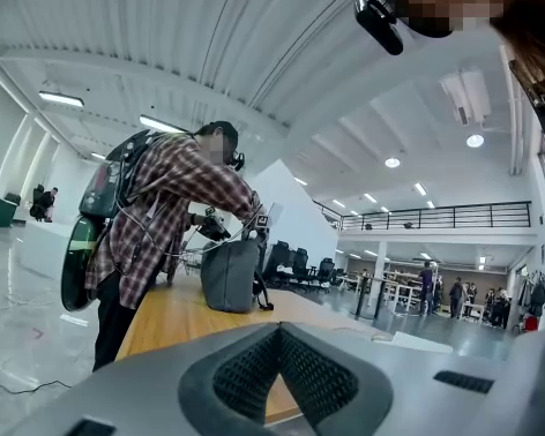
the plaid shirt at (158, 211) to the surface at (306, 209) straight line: 425 cm
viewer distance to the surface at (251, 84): 198 cm
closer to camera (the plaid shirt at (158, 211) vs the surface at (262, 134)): the plaid shirt at (158, 211)
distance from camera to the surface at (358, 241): 537 cm
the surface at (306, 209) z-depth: 462 cm
